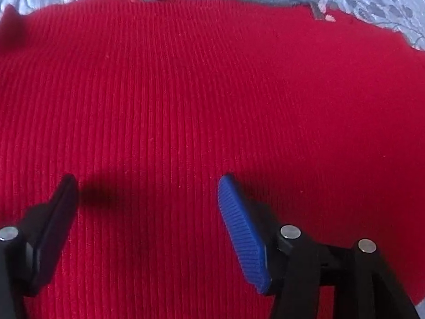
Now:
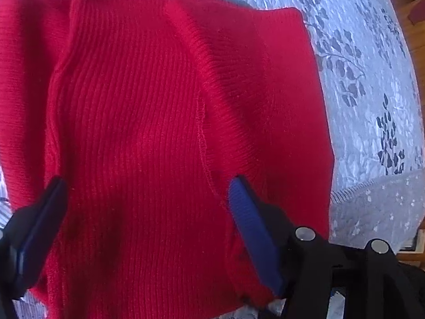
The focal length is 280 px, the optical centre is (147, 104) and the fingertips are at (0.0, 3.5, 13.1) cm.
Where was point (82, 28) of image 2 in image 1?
out of view
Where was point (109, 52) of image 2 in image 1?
[14, 99]
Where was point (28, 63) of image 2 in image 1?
out of view
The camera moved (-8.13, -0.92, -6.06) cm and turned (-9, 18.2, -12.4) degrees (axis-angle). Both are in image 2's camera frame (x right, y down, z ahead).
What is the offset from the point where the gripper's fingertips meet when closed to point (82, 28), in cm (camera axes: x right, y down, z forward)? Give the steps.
Same point in image 1: out of view, so can't triangulate
Depth ~ 15.5 cm
Right of the camera ~ -3.8 cm
Down from the camera ~ -4.4 cm
From the fingertips = (right, down, depth) - fingertips = (-3.8, -4.4, 15.5) - (0.0, 3.5, 13.1) = (-3.8, -7.9, 2.4) cm
Between the fingers? no
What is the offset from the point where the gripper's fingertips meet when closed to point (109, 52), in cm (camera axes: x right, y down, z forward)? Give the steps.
Same point in image 1: (14, 99)
Lens distortion: large, but it mostly cancels out here
Without the rotation = (14, 99) rotated by (9, -18.2, 12.4) degrees = (-114, -1)
Shift in x = -114 - 109 = -223 px
Pixels from centre = -114 - 147 = -261 px
Depth = (focal length * move right - pixels from centre * move ahead) / shift = (280 * (-8.13) - (-261) * (-6.06)) / (-223) = (-2276.4 - 1581.66) / (-223) = -3858.06 / (-223) = 17.3 cm
Right of the camera = (x - centre x) * depth / focal length = (109 - 147) * 17.3 / 280 = -2.3 cm
Down from the camera = (y - centre y) * depth / focal length = (52 - 104) * 17.3 / 280 = -3.2 cm
From the fingertips = (right, down, depth) - fingertips = (-2.3, -3.2, 17.3) - (0.0, 3.5, 13.1) = (-2.3, -6.7, 4.2) cm
Between the fingers? no
